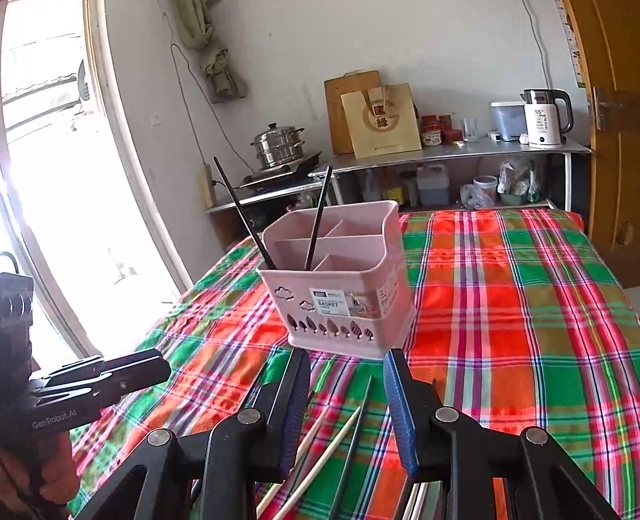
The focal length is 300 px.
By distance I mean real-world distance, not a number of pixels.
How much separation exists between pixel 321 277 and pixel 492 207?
4.391 feet

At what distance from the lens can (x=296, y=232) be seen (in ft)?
1.258

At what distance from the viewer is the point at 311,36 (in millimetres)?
1356

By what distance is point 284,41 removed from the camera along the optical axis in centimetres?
141.6

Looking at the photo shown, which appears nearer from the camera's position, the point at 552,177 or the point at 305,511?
the point at 305,511

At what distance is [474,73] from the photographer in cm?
116.4

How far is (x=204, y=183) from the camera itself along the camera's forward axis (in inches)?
59.79

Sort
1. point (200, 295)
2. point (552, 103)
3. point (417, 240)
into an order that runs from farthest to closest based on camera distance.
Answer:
point (552, 103) > point (200, 295) > point (417, 240)

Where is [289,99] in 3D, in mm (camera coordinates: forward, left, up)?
(1597, 195, 941)

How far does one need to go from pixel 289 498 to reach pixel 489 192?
4.926 feet

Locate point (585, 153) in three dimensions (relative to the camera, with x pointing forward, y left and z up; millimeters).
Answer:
(796, -1036, 456)

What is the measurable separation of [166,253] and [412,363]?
4.790ft

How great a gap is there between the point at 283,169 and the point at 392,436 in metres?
1.313

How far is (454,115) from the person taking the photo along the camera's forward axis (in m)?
1.313

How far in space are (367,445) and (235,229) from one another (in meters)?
1.655

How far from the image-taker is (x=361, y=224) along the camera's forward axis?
0.343m

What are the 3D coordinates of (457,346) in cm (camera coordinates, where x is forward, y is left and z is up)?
(27.8, -14.1, -8.8)

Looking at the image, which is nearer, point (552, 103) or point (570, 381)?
point (570, 381)

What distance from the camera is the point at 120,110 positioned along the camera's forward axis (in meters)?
1.085

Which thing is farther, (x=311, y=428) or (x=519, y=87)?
(x=519, y=87)

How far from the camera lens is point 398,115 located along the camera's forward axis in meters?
1.202

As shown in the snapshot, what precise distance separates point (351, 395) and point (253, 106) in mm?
1833

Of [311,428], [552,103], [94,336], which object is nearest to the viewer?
[311,428]
